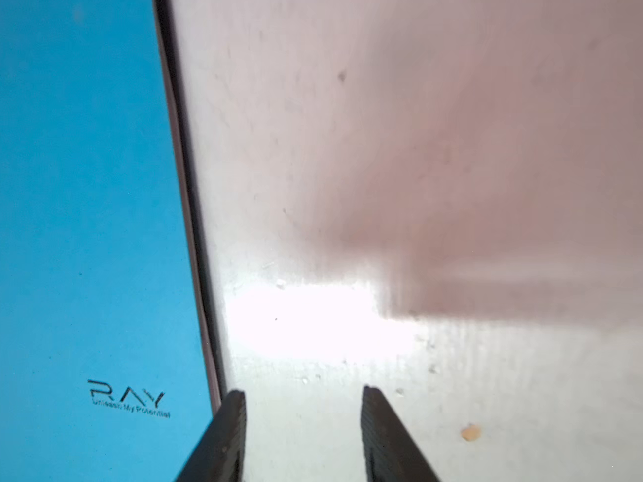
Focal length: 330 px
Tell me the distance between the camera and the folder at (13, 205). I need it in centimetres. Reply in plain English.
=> It's 12.8 cm away.
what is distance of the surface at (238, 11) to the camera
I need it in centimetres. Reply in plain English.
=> Around 8.7 cm.
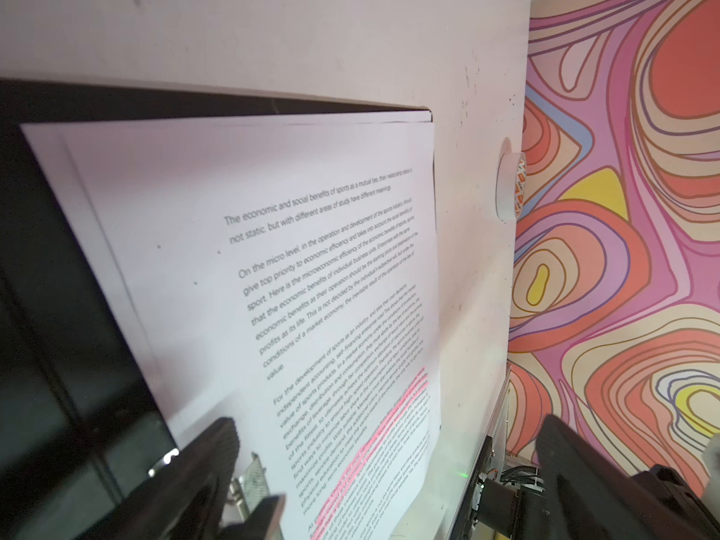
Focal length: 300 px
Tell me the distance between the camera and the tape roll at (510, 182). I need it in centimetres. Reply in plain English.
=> It's 40.4 cm away.
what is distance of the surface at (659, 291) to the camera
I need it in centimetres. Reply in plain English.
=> Around 51.0 cm.
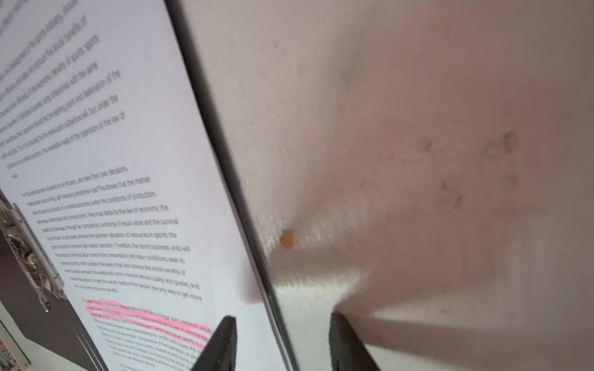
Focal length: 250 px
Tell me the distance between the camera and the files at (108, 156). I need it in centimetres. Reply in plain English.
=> It's 11.2 cm away.
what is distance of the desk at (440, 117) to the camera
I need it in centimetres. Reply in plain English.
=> Around 6.1 cm.
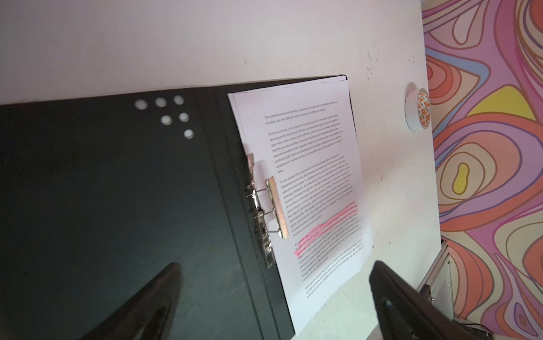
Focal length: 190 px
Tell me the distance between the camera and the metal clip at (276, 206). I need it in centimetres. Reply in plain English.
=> It's 23.2 cm away.
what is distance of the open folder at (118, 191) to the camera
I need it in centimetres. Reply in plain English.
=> Around 15.2 cm.
